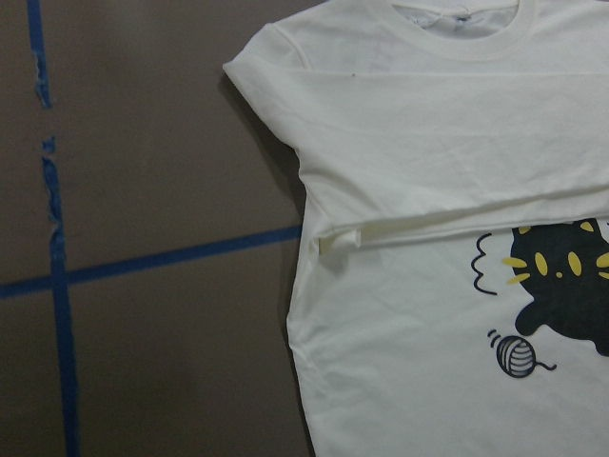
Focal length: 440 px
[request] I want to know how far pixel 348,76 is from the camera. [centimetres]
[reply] 39 cm.
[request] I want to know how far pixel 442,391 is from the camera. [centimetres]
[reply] 30 cm.
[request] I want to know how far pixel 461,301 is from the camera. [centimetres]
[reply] 32 cm.
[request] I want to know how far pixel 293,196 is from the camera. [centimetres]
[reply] 34 cm.
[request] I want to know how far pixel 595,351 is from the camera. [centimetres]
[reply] 33 cm.
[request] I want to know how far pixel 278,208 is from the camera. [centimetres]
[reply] 34 cm.
